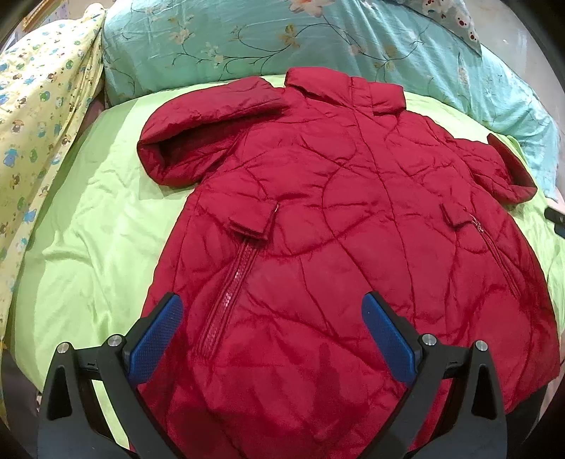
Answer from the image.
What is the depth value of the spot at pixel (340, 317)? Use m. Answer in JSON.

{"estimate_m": 0.153}

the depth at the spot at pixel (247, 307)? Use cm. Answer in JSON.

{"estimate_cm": 15.9}

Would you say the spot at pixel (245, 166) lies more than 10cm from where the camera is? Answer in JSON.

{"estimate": true}

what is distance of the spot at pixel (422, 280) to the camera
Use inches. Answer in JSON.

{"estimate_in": 6.5}

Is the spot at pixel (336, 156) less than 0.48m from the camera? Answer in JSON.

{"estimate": true}

